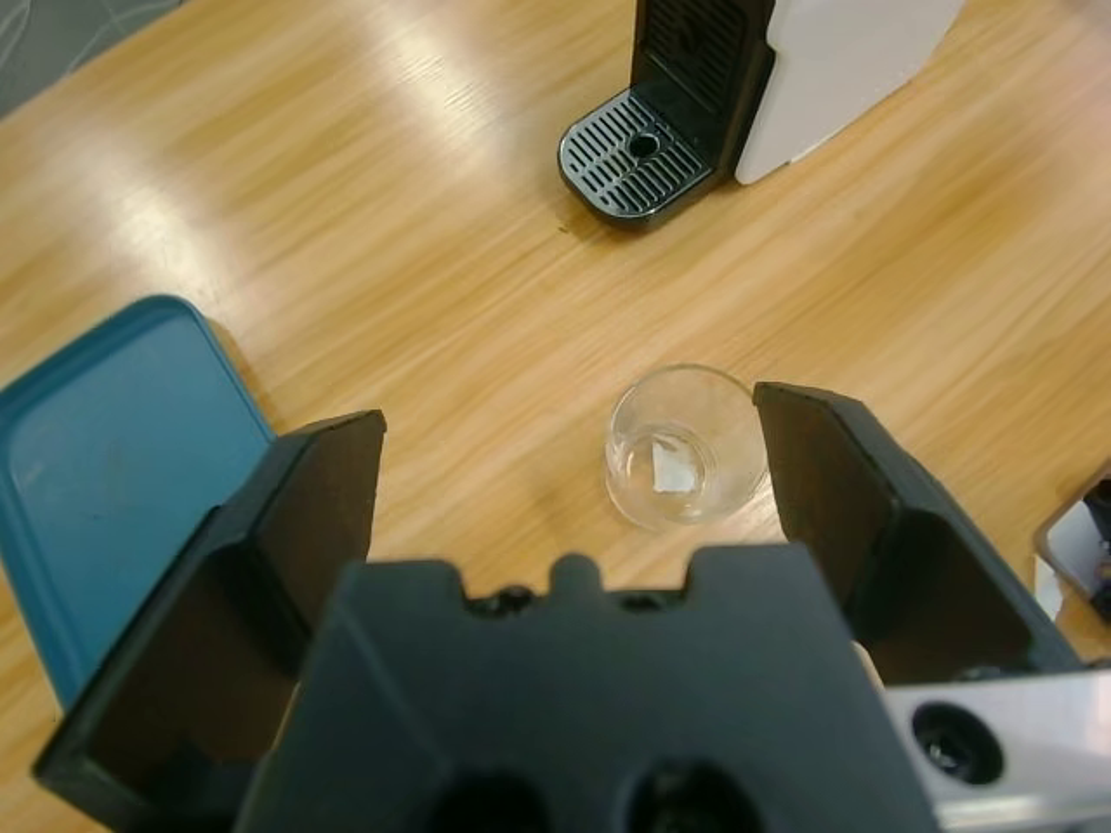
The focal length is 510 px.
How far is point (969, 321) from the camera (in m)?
0.321
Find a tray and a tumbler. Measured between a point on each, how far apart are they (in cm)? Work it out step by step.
Tray: pixel (105, 471), depth ≈ 31.3 cm
Tumbler: pixel (683, 446), depth ≈ 30.8 cm
Offset across the image ≈ 35.4 cm
Depth offset = 31.3 − 30.8 = 0.5 cm
Straight-line distance = √(offset across the image² + depth offset²) = √(35.4² + 0.5²) = 35.4 cm
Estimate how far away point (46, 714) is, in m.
0.280
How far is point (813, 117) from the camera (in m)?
0.314
